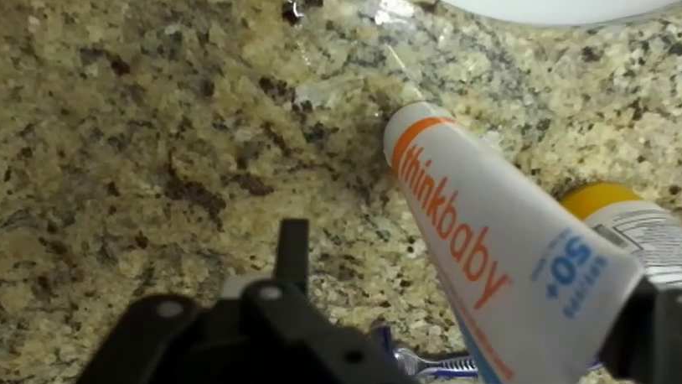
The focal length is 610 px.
Query: The surface at <239, 19> is how far from the camera, in cm? A rough figure will do.
Result: 25
Query: In this picture, how far from the camera is the surface at <294, 37>, in cm? A rough figure will do.
Result: 26
Query: The surface at <387, 121>: less than 10 cm from camera? Return a boolean.
Result: False
Query: Please report how much more distance separates the camera from the surface at <185, 73> than from the surface at <477, 205>. Give it in cm. A rough figure will do.
Result: 8
